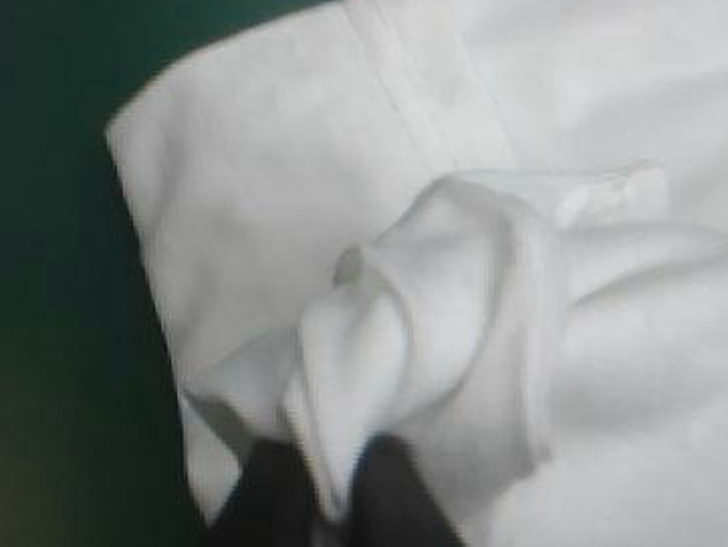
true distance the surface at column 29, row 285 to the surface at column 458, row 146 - 4 inches
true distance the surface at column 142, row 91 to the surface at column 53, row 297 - 2 inches
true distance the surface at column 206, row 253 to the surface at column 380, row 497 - 5 inches
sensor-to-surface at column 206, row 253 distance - 9 inches
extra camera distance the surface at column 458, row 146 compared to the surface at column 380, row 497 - 5 inches
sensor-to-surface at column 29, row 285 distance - 10 inches
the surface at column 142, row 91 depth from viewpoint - 9 inches
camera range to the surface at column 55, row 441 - 10 inches
